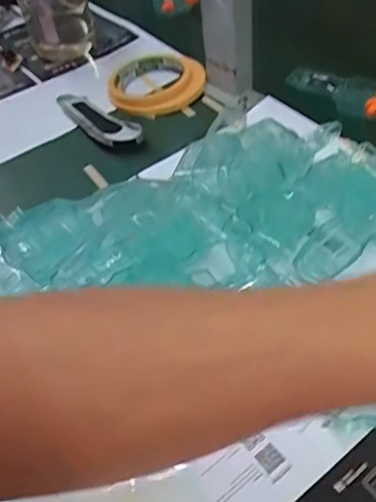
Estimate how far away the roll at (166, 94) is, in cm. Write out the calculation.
Edges: (109, 98), (205, 72)
Real size ≈ 11.5 cm
Apparent size = √((205 − 109)² + (98 − 72)²) = 99 px
Focal length ≈ 510 px
Distance from the camera = focal length × real size / apparent size = 510 × 11.5 / 99 = 59.2 cm
